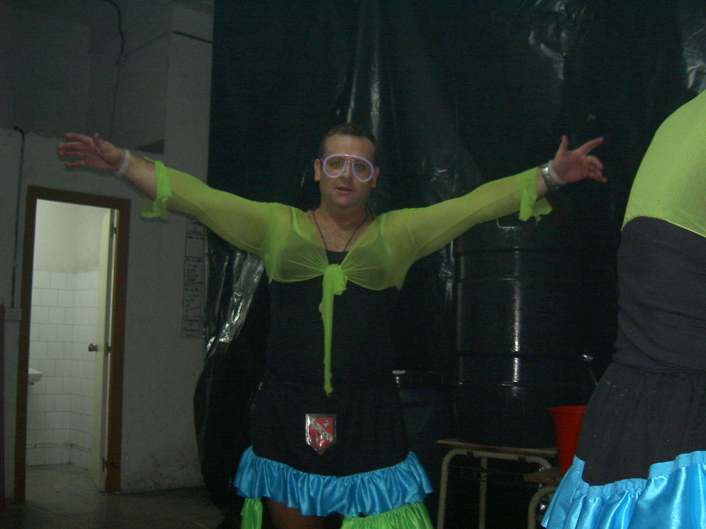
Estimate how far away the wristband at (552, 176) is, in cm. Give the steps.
Opposite edges: (544, 163), (557, 188)
Actual span ~ 7.9 cm
Span in the image = sqrt((557 - 544)**2 + (188 - 163)**2) = 28 px
Focal length ~ 790 px
Distance = focal length * actual span / span in the image = 790 * 7.9 / 28 = 222.9 cm
